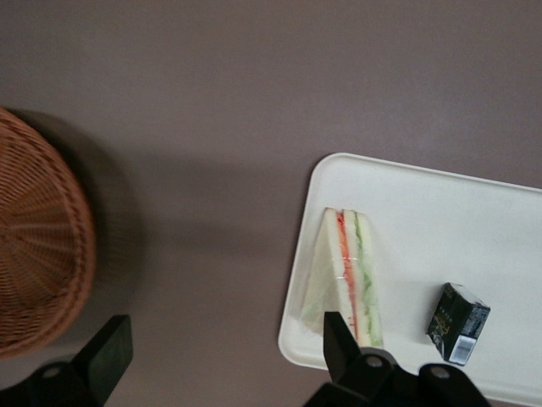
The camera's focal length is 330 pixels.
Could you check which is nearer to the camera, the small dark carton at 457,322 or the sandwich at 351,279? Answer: The sandwich.
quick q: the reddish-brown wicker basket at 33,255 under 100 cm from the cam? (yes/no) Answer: Yes.
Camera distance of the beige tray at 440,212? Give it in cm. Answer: Approx. 38 cm.
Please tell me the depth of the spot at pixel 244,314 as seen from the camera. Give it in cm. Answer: Approx. 42 cm.
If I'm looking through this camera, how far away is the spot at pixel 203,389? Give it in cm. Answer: Approx. 44 cm.
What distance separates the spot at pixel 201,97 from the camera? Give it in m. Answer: Approx. 0.37 m.
